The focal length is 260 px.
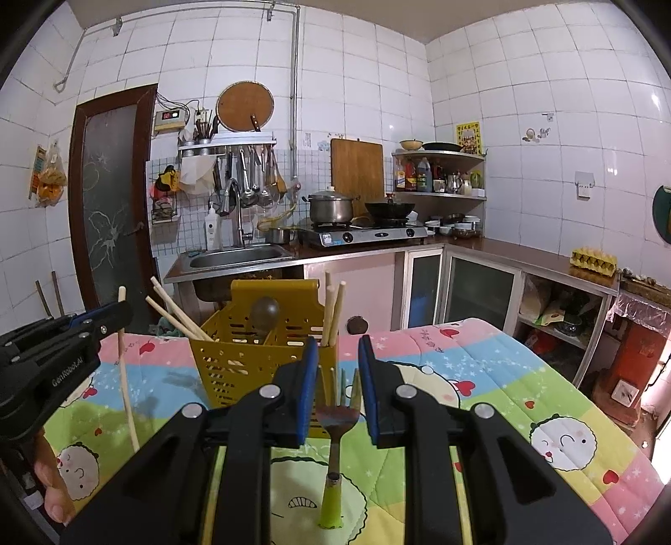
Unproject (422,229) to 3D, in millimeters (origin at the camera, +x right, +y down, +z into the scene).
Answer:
(534, -287, 1535)

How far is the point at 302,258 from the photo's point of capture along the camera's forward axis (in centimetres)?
113.7

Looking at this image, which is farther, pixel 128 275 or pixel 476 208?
pixel 476 208

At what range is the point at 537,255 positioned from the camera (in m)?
1.232

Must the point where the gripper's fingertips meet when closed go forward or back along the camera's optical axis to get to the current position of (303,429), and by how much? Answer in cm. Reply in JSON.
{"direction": "back", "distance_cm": 6.2}

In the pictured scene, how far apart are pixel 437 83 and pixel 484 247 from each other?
67.18 inches

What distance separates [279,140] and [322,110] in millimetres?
394

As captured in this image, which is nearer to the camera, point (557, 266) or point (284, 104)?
point (557, 266)

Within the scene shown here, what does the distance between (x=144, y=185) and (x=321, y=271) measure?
1.217m

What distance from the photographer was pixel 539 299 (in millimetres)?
1073

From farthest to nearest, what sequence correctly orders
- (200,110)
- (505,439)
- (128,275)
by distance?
(128,275) → (200,110) → (505,439)

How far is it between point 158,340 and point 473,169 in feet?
7.213

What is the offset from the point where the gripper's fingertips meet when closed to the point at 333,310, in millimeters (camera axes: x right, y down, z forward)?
(-4, -9, 71)

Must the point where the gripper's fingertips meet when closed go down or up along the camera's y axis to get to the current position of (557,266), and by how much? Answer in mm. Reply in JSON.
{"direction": "up", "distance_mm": 82}

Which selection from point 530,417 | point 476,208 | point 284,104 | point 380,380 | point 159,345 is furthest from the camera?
point 476,208

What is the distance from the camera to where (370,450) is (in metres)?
0.234

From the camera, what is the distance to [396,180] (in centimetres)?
194.2

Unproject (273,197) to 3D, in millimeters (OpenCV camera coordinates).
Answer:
(-387, -475, 1503)

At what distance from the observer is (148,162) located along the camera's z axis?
1.148 m

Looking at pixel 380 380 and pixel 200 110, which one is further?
pixel 200 110

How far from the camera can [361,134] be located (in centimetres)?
173.4

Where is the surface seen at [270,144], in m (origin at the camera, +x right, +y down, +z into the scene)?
(-0.411, -0.806, 1.417)

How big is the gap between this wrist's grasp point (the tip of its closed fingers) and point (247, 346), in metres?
0.133

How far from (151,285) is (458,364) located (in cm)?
170.2

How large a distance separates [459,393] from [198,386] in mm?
374

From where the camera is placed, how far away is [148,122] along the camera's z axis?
3.489 feet

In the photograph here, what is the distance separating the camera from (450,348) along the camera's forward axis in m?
0.403
